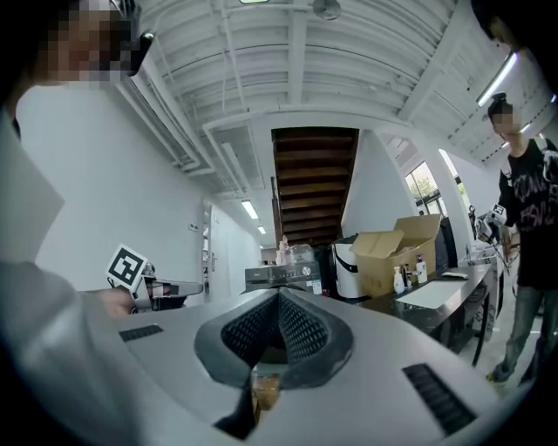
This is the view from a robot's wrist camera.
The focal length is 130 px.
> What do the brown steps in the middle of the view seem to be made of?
Wood
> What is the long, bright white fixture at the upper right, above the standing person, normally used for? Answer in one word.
Lighting
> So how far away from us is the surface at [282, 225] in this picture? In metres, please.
Along the camera's viewing axis, the surface at [282, 225] is 2.5 metres out.
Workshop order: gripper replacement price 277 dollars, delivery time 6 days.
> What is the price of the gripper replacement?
277 dollars
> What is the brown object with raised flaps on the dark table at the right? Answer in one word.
Box
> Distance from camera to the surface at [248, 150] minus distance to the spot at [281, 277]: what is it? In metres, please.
Relative to the camera, the surface at [248, 150] is deeper than the spot at [281, 277] by 0.9 metres.
